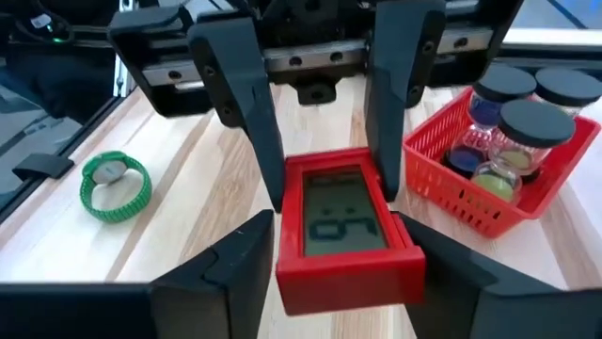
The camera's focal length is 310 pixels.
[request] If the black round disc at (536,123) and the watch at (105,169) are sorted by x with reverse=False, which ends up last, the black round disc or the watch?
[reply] the black round disc
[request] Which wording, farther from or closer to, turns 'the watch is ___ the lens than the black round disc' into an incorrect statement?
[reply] closer to
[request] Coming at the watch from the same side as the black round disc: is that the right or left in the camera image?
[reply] right
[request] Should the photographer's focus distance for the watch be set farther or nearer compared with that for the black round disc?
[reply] farther
